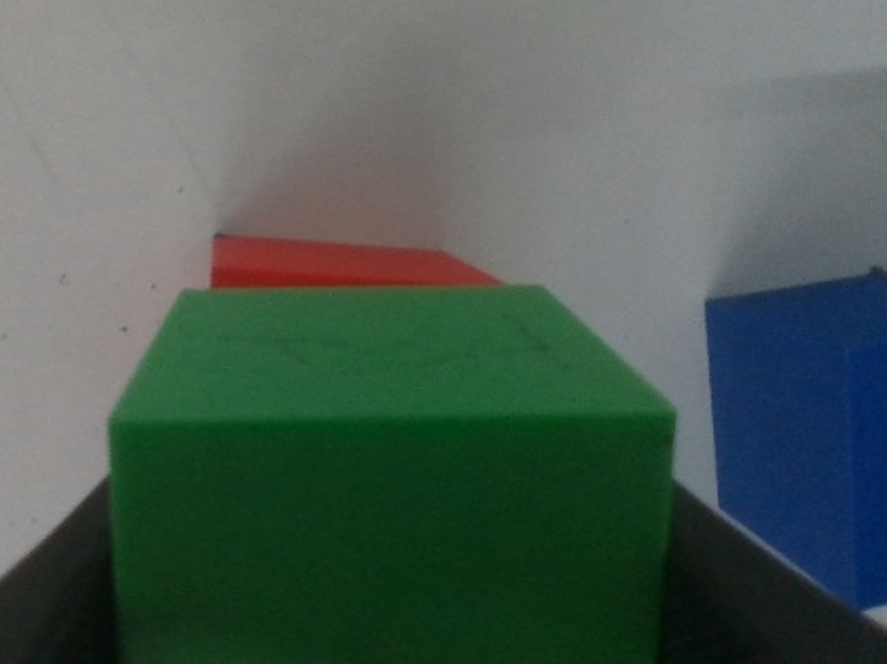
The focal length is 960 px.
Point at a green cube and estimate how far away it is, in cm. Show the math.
Position in the image: (392, 445)
Edges: (113, 475), (670, 475)
Size in pixels = 670 - 113 = 557 px
Physical size ≈ 5.3 cm
Depth = focal length · physical size / size in pixels = 960 · 5.3 / 557 = 9.1 cm
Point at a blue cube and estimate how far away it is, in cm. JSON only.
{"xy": [862, 364], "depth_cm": 16.9}
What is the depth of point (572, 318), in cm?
12.8
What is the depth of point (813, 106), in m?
0.210
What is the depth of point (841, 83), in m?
0.210
